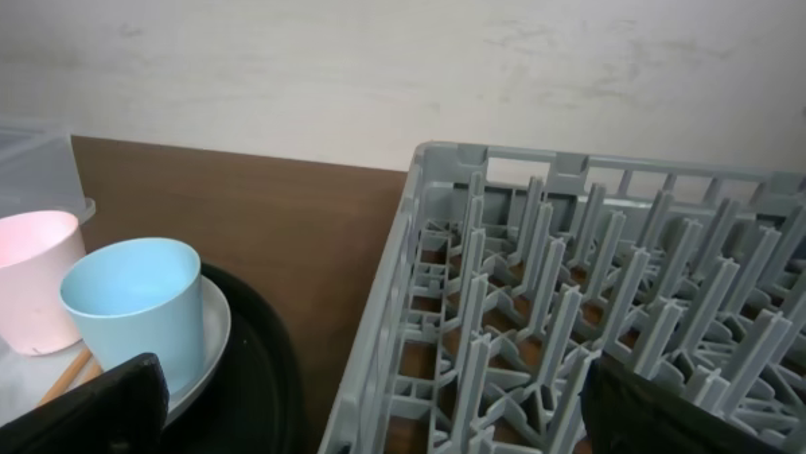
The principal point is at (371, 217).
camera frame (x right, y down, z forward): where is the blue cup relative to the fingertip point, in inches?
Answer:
(-6.3, 0.4, 7.6)
